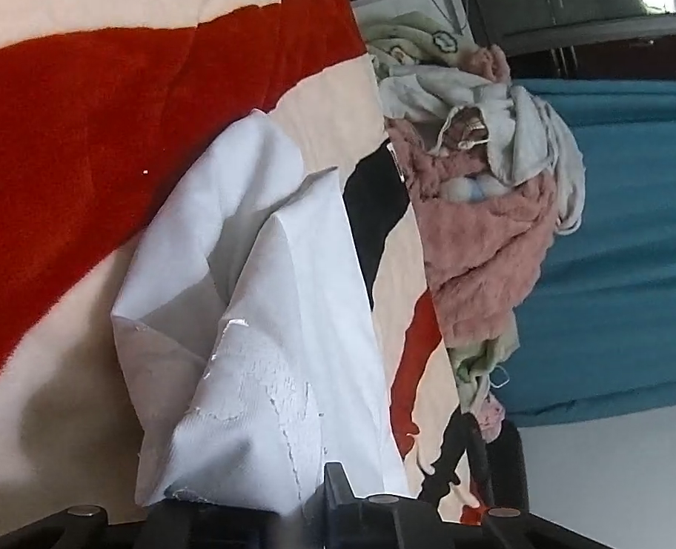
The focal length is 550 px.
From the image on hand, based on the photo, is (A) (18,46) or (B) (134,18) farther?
(B) (134,18)

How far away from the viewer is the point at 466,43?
4.615 ft

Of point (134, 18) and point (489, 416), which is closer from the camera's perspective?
point (134, 18)

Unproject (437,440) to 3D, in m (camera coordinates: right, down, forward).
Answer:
(0.138, 0.222, 0.720)

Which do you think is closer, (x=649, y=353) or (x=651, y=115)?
(x=651, y=115)

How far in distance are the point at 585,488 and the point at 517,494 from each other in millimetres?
297

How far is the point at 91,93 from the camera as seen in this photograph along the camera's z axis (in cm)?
18.0

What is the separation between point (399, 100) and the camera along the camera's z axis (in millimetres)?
1280

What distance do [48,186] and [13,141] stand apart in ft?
0.06

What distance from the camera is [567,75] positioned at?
67.84 inches

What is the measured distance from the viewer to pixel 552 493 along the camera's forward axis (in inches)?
74.57

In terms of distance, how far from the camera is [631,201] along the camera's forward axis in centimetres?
170.9

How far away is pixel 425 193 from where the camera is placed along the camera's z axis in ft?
4.22

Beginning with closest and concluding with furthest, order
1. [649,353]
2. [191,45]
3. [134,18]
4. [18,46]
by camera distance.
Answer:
[18,46] < [134,18] < [191,45] < [649,353]

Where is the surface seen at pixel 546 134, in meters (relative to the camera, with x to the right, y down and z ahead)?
(0.561, -0.385, 1.383)

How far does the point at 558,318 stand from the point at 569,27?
1062 millimetres

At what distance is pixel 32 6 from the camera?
15.2 cm

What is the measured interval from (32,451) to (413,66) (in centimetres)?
135.8

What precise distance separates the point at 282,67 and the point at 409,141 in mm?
931

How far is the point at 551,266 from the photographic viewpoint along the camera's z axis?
1897 millimetres

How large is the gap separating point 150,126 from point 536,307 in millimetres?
1942

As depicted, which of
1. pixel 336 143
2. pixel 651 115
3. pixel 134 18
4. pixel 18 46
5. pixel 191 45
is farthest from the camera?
pixel 651 115

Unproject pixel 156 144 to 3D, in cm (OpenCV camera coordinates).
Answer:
(-7.4, -5.5, 21.7)
